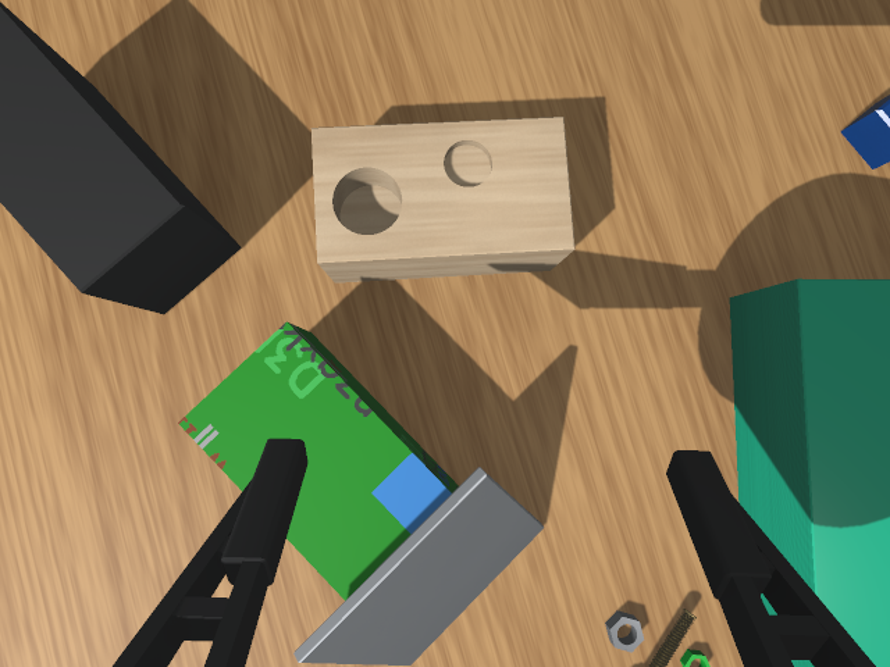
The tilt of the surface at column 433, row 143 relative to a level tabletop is 0 degrees.
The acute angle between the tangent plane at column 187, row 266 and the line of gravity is 0 degrees.
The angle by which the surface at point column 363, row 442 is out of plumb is 90 degrees.
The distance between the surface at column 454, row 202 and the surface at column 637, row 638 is 0.19m.
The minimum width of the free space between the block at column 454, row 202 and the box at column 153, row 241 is 0.04m.
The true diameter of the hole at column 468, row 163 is 0.02m.
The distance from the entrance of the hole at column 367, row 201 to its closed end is 0.02m.
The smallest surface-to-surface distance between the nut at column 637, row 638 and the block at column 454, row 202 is 0.15m.
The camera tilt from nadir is 5 degrees.
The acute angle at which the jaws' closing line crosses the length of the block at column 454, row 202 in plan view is 5 degrees.
